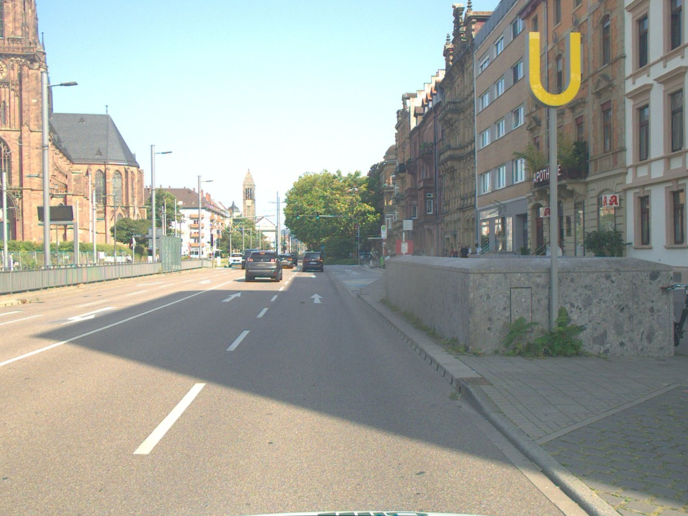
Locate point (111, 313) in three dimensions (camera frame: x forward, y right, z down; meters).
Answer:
(18.28, -6.15, 1.40)

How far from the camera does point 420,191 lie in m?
75.5

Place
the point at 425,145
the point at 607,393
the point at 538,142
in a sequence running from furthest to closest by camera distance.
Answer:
the point at 425,145, the point at 538,142, the point at 607,393

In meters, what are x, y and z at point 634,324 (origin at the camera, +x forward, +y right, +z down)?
(10.25, 4.27, 0.93)

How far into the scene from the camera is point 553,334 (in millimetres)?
10104

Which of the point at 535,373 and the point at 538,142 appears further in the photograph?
the point at 538,142

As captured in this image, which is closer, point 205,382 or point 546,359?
point 205,382

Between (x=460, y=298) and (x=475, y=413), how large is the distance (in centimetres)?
413

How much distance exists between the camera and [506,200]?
4758 cm

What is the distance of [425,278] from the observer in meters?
14.2

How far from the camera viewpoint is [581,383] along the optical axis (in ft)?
26.0

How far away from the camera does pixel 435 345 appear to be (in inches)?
435

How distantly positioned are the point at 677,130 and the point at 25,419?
26.0 meters

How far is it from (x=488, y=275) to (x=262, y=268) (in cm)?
2663

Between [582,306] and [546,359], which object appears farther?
[582,306]

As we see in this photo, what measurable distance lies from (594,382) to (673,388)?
0.83 metres

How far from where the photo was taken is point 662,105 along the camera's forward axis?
26620 mm

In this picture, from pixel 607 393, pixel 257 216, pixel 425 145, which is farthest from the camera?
pixel 257 216

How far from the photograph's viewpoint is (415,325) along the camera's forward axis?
45.6 ft

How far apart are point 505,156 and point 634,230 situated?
19.1 meters

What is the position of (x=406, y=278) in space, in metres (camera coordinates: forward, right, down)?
(17.16, 1.53, 0.49)

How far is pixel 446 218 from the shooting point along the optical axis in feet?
223

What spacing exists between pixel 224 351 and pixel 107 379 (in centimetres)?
269
